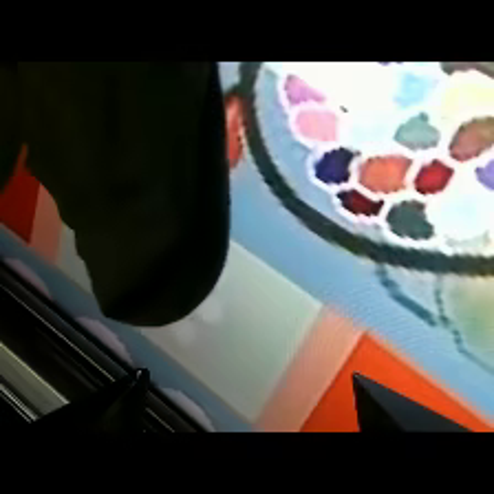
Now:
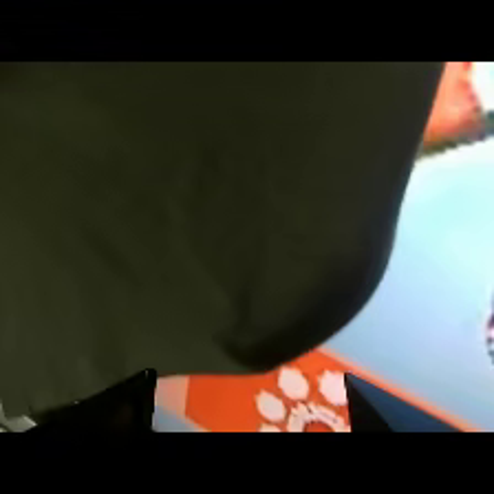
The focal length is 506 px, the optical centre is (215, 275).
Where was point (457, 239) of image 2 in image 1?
out of view
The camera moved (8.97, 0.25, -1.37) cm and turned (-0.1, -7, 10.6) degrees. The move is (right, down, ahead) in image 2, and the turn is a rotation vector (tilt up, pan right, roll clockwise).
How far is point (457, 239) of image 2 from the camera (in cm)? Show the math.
Same point in image 1: out of view, so can't triangulate
Depth ≈ 14.8 cm
